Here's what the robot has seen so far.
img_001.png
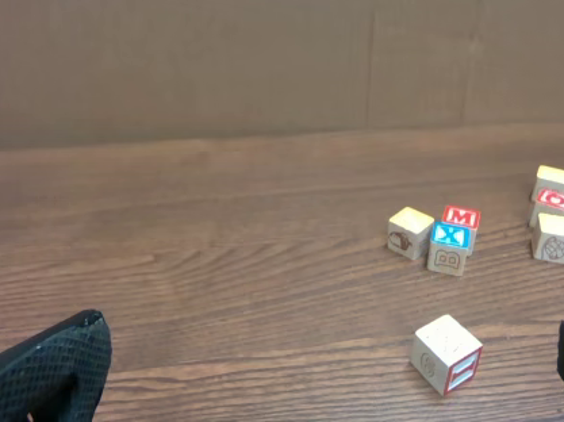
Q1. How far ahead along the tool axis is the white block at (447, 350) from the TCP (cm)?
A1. Approximately 12 cm.

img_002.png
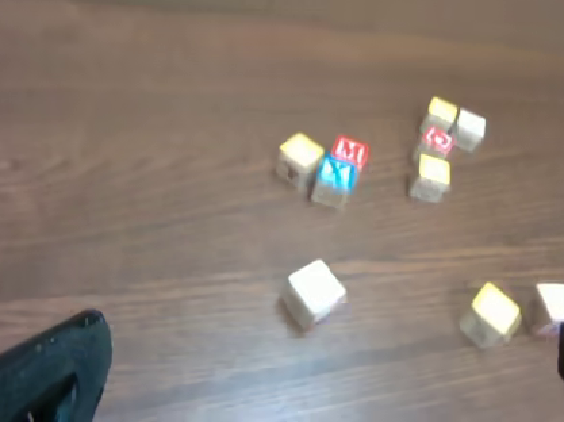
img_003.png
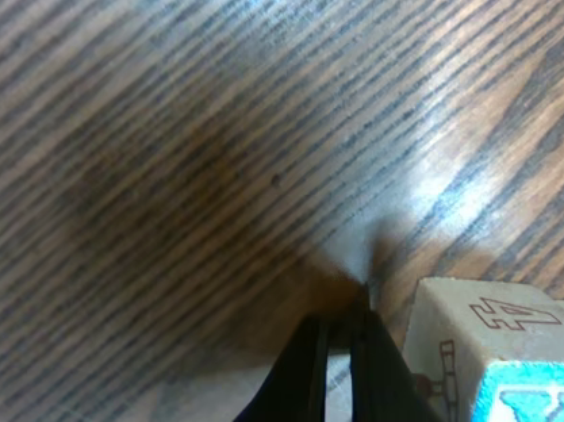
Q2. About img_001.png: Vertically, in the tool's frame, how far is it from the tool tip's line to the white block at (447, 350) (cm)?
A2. Down: 14 cm.

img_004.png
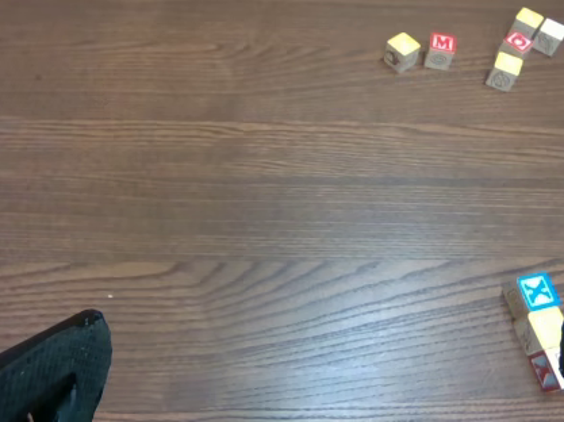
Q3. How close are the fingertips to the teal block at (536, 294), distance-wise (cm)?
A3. Approximately 34 cm.

